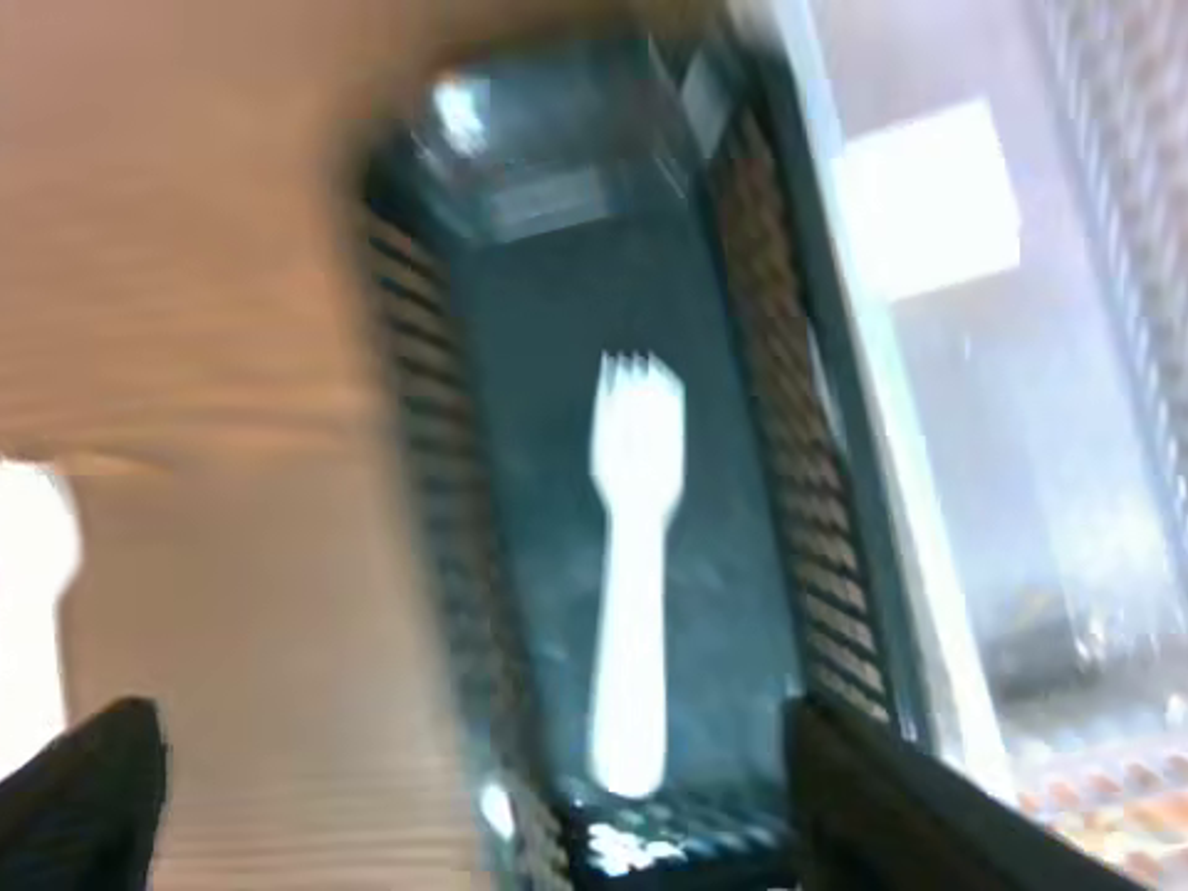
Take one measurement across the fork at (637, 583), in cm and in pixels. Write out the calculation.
True size ≈ 16.6 cm
Opposite edges: (637, 355), (637, 795)
Size in the image = 795 - 355 = 440 px
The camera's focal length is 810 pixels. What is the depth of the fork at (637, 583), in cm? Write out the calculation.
Distance = focal length × true size / size in the image = 810 × 16.6 / 440 = 30.6 cm
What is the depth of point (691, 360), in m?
0.300
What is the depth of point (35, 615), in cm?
33.1
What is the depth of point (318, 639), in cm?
32.0
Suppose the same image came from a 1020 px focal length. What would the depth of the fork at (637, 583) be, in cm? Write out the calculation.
Distance = focal length × true size / size in the image = 1020 × 16.6 / 440 = 38.5 cm
